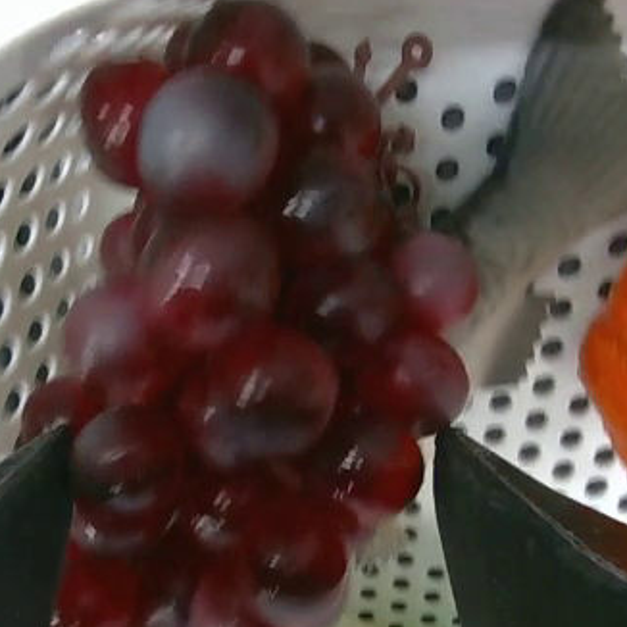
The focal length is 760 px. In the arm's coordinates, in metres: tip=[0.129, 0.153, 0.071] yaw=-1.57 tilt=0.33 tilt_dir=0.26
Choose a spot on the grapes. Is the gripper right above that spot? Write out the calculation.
Grapes: pixel (249, 402)
Spot straight below the gripper: (252, 450)
Gap right in the image ≈ 0.003 m
Gap up in the image ≈ 0.030 m
Image right, in the arm's axes = (cos(yaw), sin(yaw)) = (cos(-1.57), sin(-1.57)) = (0.001, -1.000)
Image up, in the arm's axes = (-sin(yaw), cos(yaw)) = (1.000, 0.001)
Move = gap right * image right + gap up * image up = 0.003 * (0.001, -1.000) + 0.030 * (1.000, 0.001) = (0.030, -0.003) m
New position = tip + move = (0.129, 0.153) + (0.030, -0.003) = (0.159, 0.150) m
Distance to move = sqrt(0.030^2 + (-0.003)^2) = 0.030 m
Lined up (within 0.02 m)? 0.030 >= 0.02, so no
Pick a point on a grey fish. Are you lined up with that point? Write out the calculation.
Grey fish: pixel (574, 150)
Spot straight below the gripper: (252, 450)
Gap right in the image ≈ 0.065 m
Gap up in the image ≈ 0.047 m
Image right, in the arm's axes = (cos(yaw), sin(yaw)) = (cos(-1.57), sin(-1.57)) = (0.001, -1.000)
Image up, in the arm's axes = (-sin(yaw), cos(yaw)) = (1.000, 0.001)
Move = gap right * image right + gap up * image up = 0.065 * (0.001, -1.000) + 0.047 * (1.000, 0.001) = (0.047, -0.065) m
New position = tip + move = (0.129, 0.153) + (0.047, -0.065) = (0.176, 0.088) m
Distance to move = sqrt(0.047^2 + (-0.065)^2) = 0.080 m
Lined up (within 0.02 m)? 0.080 >= 0.02, so no
